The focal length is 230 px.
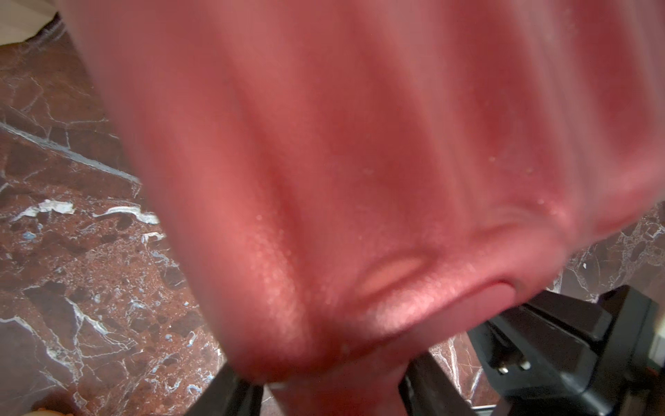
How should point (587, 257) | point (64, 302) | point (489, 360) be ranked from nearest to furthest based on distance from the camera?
point (489, 360) → point (64, 302) → point (587, 257)

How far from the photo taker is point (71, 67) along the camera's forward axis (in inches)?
9.91

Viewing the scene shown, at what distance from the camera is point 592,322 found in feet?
0.380

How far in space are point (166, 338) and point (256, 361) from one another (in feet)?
0.915

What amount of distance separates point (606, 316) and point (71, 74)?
0.479 meters

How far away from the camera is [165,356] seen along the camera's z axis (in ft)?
0.855

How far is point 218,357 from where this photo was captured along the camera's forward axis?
269mm

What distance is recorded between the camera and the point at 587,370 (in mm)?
105

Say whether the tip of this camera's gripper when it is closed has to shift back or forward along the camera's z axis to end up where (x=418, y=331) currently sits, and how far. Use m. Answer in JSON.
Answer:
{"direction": "back", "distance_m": 0.033}

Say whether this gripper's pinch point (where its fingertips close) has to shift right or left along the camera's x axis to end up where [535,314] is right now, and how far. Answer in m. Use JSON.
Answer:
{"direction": "right", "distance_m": 0.111}

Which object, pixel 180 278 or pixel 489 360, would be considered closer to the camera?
pixel 489 360

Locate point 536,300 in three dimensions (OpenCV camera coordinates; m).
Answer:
(0.114, 0.049, 0.129)

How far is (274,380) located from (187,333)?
269mm

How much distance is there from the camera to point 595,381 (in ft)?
0.336

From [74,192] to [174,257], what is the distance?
0.120 meters

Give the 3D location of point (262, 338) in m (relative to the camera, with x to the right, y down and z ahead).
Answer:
(-0.018, 0.032, 0.060)

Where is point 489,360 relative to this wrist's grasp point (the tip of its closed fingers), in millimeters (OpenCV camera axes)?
(101, 41, 53)

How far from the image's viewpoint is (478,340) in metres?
0.153

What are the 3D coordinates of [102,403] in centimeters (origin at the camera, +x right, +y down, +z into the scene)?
(-24.7, 19.8, 25.1)

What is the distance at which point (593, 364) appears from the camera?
10.6 cm

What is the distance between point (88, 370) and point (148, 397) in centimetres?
6.8

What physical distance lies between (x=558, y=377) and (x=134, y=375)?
1.208ft

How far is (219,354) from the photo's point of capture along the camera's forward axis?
0.269 m

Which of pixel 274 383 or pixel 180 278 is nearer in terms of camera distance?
pixel 274 383

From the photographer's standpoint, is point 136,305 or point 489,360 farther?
point 136,305

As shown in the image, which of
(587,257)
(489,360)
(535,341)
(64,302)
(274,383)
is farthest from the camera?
(587,257)

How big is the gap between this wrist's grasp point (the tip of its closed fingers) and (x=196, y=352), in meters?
0.252
